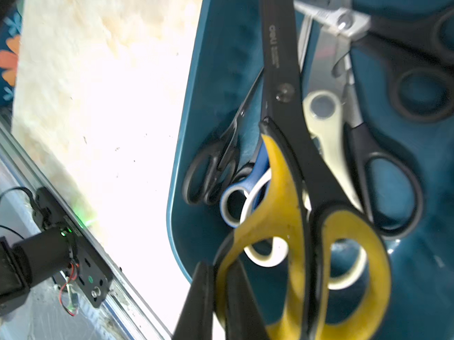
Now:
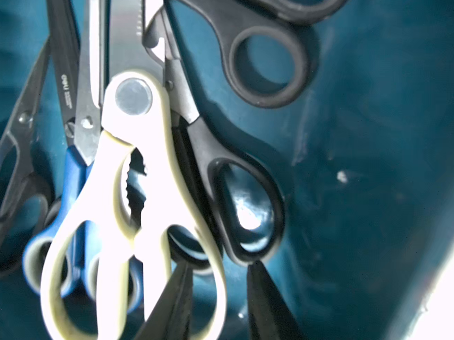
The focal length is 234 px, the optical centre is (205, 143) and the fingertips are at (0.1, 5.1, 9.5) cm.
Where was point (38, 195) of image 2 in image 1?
[233, 161]
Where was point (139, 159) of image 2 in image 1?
[315, 146]
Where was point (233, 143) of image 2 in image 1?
[387, 145]
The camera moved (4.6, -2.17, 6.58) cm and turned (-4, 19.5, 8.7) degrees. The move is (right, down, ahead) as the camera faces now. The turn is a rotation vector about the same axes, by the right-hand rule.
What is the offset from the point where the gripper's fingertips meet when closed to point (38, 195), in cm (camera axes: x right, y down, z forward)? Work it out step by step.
Match in image 1: (233, 161)
Lens distortion: small
Corrected for the turn = (233, 161) rotated by (4, -19.5, -8.7) degrees = (154, 146)
Shift in x = 154 − 38 = 116 px
Pixels from centre = 154 − 205 = -51 px
Depth = (focal length × move right − pixels from centre × move ahead) / shift = (234 × 4.6 − (-51) × 6.58) / 116 = (1076.4 − (-335.58)) / 116 = 1411.98 / 116 = 12.2 cm
Right of the camera ≈ -8.8 cm
Down from the camera ≈ 2.5 cm
From the fingertips = (right, down, depth) − fingertips = (-8.8, 2.5, 12.2) − (0.1, 5.1, 9.5) = (-8.9, -2.6, 2.7) cm
Is that point where the fingertips would close? no
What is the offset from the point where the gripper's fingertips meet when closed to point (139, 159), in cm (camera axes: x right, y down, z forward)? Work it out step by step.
Match in image 1: (315, 146)
Lens distortion: small
Corrected for the turn = (315, 146) rotated by (4, -19.5, -8.7) degrees = (227, 121)
Shift in x = 227 − 139 = 88 px
Pixels from centre = 227 − 205 = 22 px
Depth = (focal length × move right − pixels from centre × move ahead) / shift = (234 × 4.6 − 22 × 6.58) / 88 = (1076.4 − 144.76) / 88 = 931.64 / 88 = 10.6 cm
Right of the camera = (x − centre x) × depth / focal length = (139 − 205) × 10.6 / 234 = -3.0 cm
Down from the camera = (y − centre y) × depth / focal length = (159 − 143) × 10.6 / 234 = 0.7 cm
From the fingertips = (right, down, depth) − fingertips = (-3.0, 0.7, 10.6) − (0.1, 5.1, 9.5) = (-3.1, -4.4, 1.1) cm
Is that point where the fingertips would close? no
